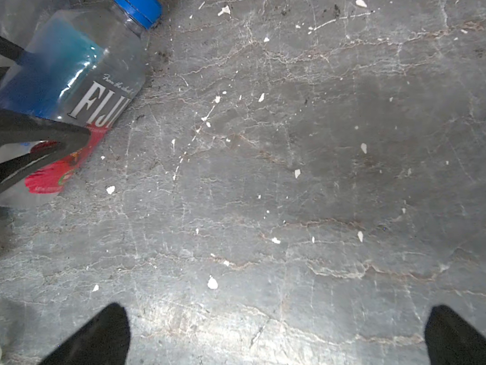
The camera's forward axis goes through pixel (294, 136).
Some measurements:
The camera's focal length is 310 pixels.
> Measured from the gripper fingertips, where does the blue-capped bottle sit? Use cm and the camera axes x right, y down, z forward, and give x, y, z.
(-13.6, -9.2, 11.5)
